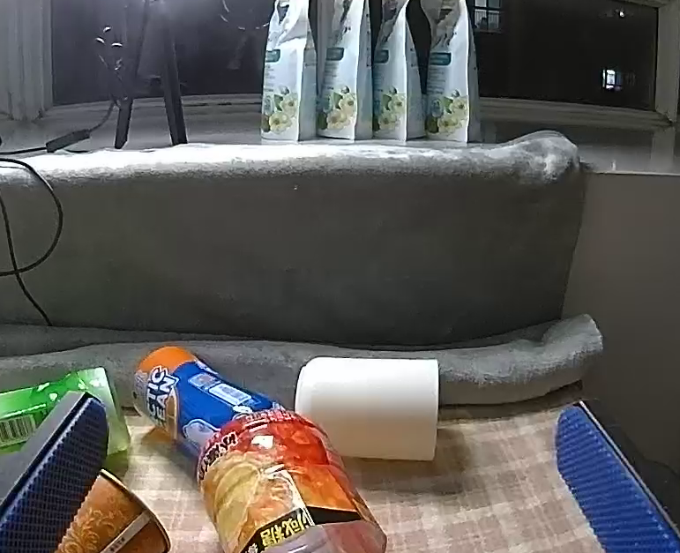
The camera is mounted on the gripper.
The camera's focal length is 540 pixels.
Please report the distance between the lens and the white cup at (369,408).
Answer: 35.1 cm
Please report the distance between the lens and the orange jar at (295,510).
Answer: 23.7 cm
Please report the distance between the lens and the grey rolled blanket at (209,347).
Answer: 42.6 cm
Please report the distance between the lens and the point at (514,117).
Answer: 117.9 cm
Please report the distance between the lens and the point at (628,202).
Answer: 45.8 cm
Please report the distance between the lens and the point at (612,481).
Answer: 8.6 cm
